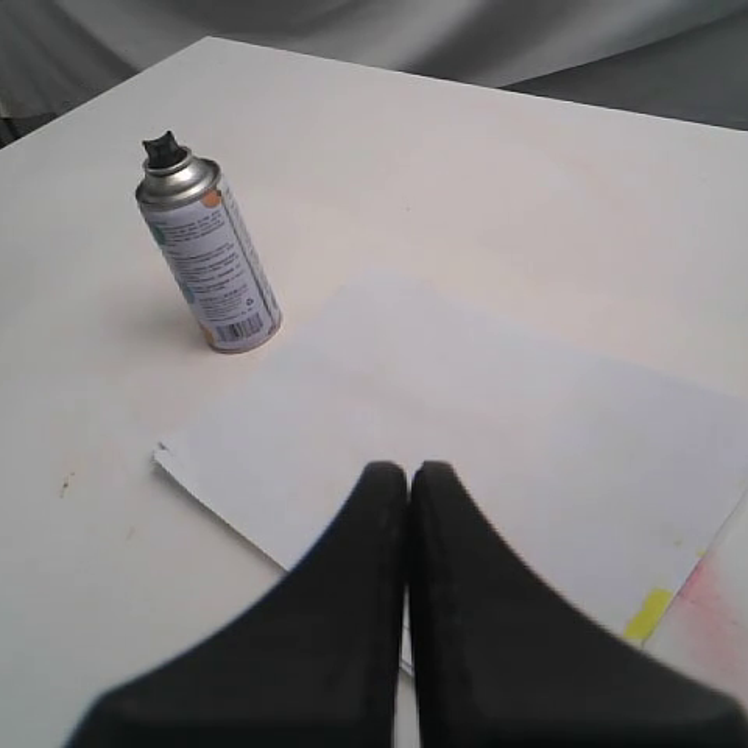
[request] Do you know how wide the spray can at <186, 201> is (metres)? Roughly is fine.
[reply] 0.06 metres
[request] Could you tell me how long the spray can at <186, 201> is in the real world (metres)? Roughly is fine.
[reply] 0.17 metres
